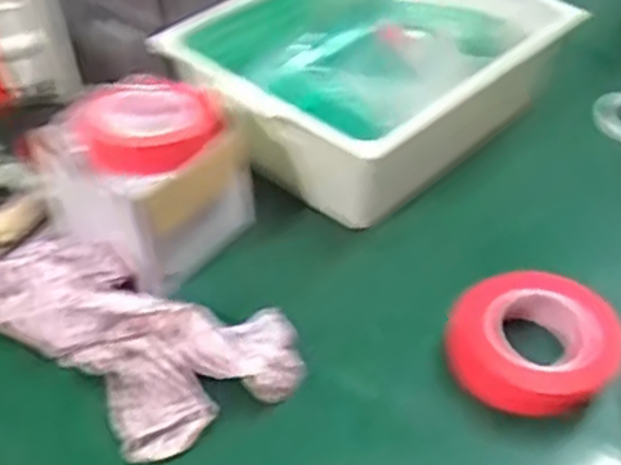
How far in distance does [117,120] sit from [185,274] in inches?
5.73

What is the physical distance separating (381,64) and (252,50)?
0.457ft

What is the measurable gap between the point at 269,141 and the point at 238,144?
7.4 centimetres

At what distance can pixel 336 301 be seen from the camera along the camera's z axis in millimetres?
733

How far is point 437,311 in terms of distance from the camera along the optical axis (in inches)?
28.07

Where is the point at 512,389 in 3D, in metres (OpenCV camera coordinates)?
(0.155, 0.121, 0.633)

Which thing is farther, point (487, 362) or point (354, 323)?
point (354, 323)

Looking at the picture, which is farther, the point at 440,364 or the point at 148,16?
the point at 148,16

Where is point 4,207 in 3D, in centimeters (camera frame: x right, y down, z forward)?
(-28.2, -2.3, 77.9)

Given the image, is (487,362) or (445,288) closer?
(487,362)

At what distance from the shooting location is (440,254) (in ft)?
2.46

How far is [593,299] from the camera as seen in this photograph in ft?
2.18

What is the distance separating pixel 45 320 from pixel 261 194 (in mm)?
263

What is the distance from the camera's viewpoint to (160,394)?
636 millimetres

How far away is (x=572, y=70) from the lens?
3.142ft

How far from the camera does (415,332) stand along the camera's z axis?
0.71 meters

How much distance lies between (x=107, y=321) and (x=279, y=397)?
5.87 inches

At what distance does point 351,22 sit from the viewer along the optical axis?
3.207ft

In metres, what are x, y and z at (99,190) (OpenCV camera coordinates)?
(-0.169, -0.034, 0.674)

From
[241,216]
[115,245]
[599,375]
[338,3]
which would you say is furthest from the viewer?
[338,3]

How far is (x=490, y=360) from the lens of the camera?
63.8cm

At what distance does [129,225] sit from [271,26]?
13.33 inches

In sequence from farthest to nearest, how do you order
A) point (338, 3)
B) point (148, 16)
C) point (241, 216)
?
point (148, 16), point (338, 3), point (241, 216)
